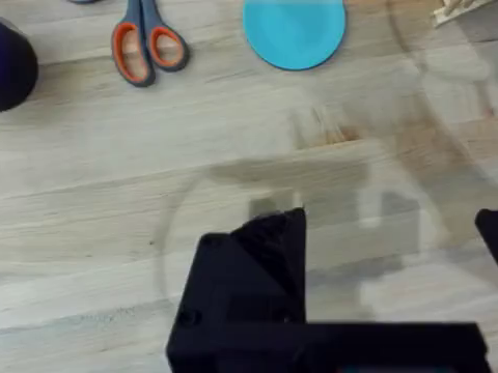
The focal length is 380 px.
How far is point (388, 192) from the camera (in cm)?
43.6
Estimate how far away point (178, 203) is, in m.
0.42
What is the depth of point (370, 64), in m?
0.44
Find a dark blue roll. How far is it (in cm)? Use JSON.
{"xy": [8, 70], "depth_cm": 36.9}
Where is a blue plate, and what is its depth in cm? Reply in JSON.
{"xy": [294, 27], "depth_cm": 42.7}
